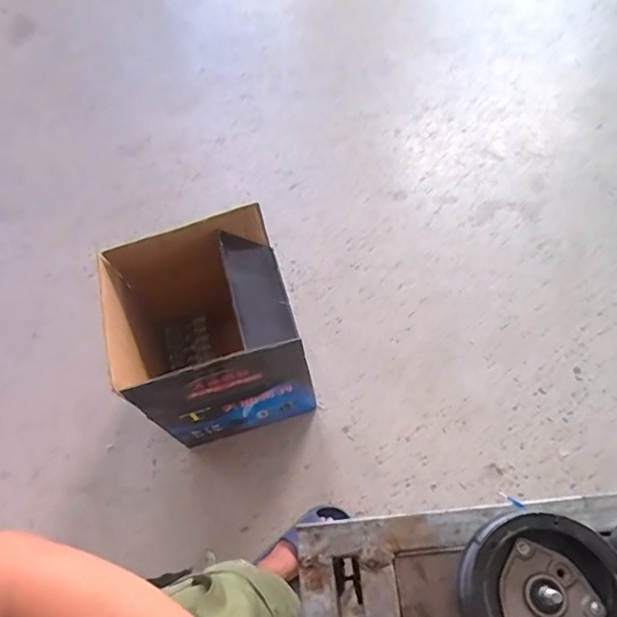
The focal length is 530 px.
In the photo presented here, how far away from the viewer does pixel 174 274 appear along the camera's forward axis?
127.8 cm

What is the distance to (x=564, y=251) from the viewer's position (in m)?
1.638

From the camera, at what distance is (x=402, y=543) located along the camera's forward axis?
54.6 centimetres

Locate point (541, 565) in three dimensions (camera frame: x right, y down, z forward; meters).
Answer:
(0.169, 0.187, 0.384)

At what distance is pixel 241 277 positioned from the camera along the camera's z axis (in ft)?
4.068

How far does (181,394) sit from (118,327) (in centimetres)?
25.0

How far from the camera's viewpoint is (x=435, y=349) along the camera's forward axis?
4.969 ft

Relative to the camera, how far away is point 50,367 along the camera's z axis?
59.66 inches

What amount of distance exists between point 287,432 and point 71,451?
588 mm

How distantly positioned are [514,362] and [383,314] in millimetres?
390

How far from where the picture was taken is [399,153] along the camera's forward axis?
1.918 m

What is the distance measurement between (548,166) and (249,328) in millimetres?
1283

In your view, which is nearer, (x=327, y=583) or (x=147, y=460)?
(x=327, y=583)

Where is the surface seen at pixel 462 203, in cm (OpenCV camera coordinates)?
(51.8, -35.3, 177.7)

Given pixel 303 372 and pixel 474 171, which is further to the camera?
pixel 474 171

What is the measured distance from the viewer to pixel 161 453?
1.407 meters

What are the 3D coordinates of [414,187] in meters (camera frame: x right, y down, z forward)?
(0.364, -0.417, 1.818)

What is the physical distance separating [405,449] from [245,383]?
492 millimetres

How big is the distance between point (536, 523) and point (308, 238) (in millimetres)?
1392

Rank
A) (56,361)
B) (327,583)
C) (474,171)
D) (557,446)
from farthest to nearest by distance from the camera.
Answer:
(474,171)
(56,361)
(557,446)
(327,583)

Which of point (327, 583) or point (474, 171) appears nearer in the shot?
point (327, 583)

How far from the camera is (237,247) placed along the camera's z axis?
1253 mm

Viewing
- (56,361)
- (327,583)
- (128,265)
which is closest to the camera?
(327,583)
